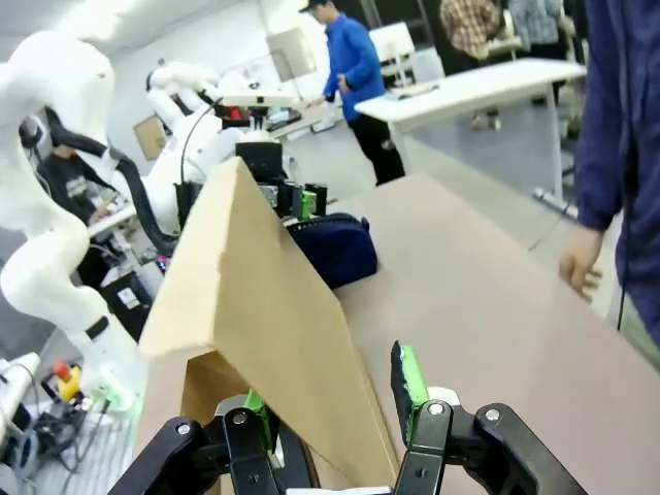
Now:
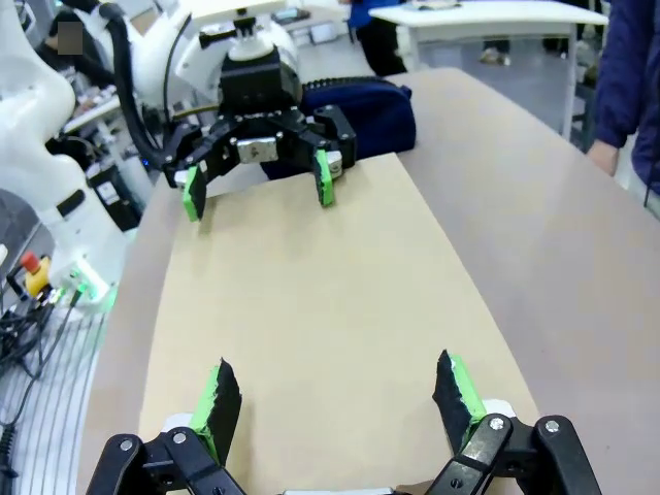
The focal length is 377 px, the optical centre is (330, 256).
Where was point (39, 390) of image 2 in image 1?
[77, 482]
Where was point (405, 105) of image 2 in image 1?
[364, 238]
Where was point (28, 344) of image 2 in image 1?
[64, 443]
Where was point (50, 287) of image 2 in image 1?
[81, 395]
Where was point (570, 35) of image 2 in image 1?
[549, 95]
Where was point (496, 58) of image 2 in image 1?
[487, 123]
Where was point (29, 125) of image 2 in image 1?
[53, 262]
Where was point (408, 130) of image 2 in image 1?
[369, 258]
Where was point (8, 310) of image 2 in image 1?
[44, 412]
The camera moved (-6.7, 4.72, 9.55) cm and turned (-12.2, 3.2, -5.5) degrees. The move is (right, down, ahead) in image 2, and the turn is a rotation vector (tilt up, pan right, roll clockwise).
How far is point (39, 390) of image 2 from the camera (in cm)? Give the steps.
In image 1: (77, 482)
Lens distortion: too large to triangulate
Depth: about 46.9 cm
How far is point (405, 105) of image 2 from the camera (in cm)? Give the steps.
In image 1: (364, 238)
Lens distortion: too large to triangulate
Depth: about 43.2 cm
